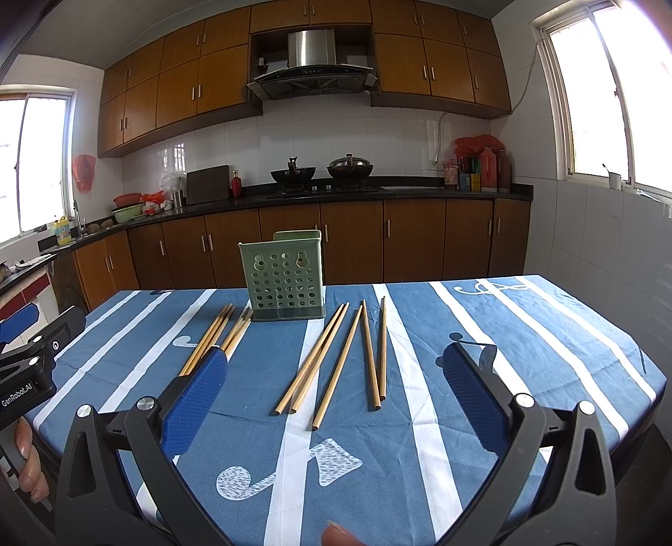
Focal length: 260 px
Any idea how wide the green perforated utensil holder seen at x=284, y=284 is?
1) 21.3 centimetres
2) 8.1 centimetres
3) 34.5 centimetres
4) 13.1 centimetres

4

Say the depth of the green perforated utensil holder seen at x=284, y=284.
1) 20.6 centimetres
2) 9.9 centimetres
3) 4.8 centimetres
4) 42.8 centimetres

4

